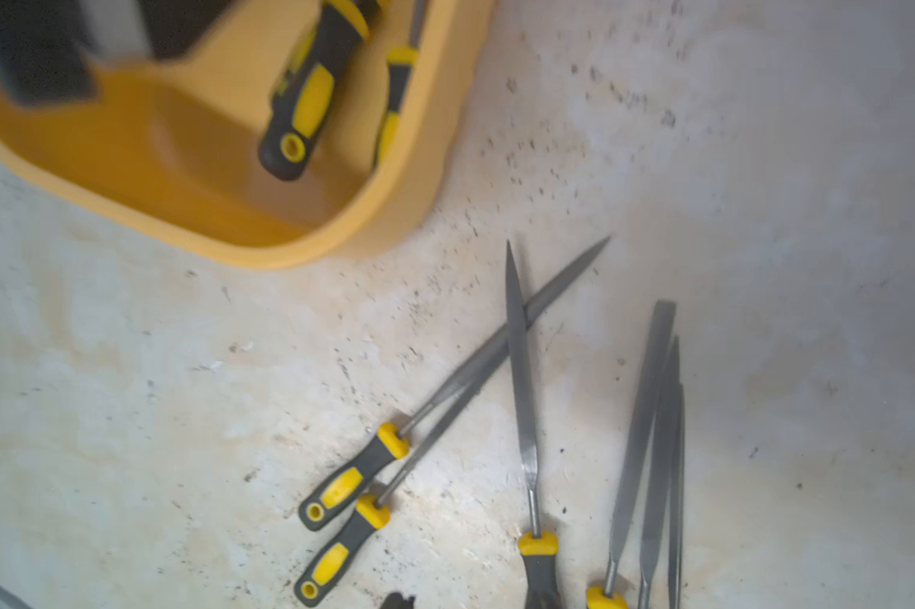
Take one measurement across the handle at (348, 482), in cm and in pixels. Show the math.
Actual size ≈ 6.1 cm
Endpoints: (304, 524), (398, 435)
Apparent size = √((398 - 304)² + (524 - 435)²) = 129 px
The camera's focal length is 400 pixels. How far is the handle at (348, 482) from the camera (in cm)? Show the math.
Distance = focal length × actual size / apparent size = 400 × 6.1 / 129 = 18.9 cm
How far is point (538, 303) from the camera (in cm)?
16.5
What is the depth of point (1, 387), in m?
0.228
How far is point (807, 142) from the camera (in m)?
0.142
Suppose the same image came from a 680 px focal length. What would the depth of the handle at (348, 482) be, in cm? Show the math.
Distance = focal length × actual size / apparent size = 680 × 6.1 / 129 = 32.2 cm
